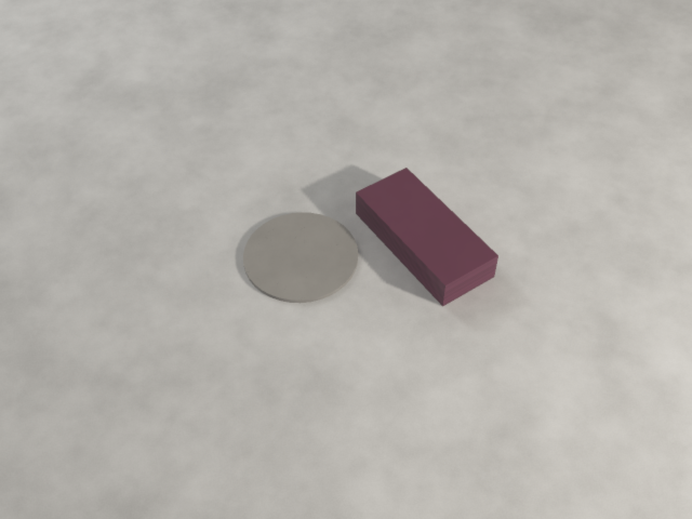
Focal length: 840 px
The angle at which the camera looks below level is 50°.
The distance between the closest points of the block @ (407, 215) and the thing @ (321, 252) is 1.9 cm.
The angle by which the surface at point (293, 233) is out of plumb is 90°.
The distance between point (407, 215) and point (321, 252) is 8.2 cm.
